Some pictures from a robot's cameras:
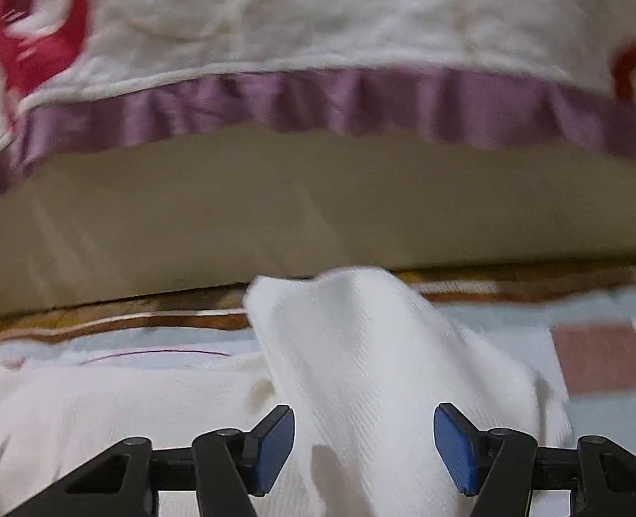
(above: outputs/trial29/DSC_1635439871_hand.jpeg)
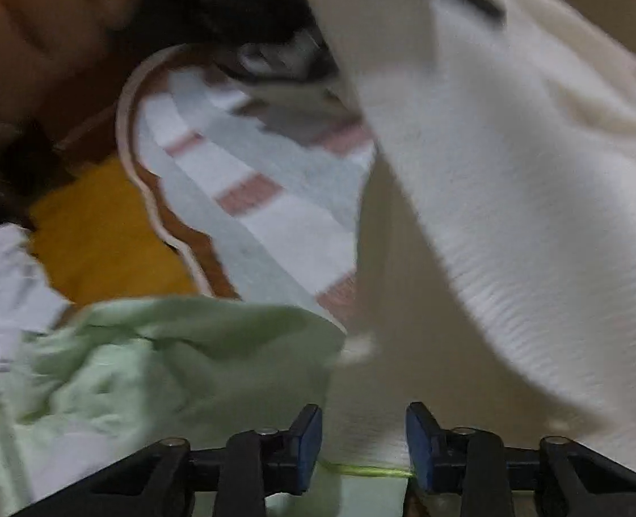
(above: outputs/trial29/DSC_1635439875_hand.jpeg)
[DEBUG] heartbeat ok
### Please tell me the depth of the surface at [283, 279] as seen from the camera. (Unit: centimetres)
24.9 centimetres

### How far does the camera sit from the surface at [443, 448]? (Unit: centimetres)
8.9 centimetres

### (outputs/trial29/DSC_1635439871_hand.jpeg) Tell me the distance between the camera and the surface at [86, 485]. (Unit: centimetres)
6.7 centimetres

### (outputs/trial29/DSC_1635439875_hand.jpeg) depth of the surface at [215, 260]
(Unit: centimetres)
28.3 centimetres

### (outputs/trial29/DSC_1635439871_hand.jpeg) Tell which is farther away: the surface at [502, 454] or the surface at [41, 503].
the surface at [502, 454]

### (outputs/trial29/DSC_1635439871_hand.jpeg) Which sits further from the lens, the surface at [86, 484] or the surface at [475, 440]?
the surface at [475, 440]

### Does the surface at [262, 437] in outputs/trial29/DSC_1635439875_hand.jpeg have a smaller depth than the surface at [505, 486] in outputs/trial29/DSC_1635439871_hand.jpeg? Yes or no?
no

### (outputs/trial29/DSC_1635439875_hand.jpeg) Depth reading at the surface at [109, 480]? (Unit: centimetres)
6.8 centimetres

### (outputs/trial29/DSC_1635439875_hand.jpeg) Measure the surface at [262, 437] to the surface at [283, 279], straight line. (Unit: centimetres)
15.8 centimetres

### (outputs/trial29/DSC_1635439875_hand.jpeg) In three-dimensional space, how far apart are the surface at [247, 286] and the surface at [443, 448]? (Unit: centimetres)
18.2 centimetres

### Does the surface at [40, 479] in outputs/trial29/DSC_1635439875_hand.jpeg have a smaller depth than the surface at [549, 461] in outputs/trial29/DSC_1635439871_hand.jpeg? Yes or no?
no

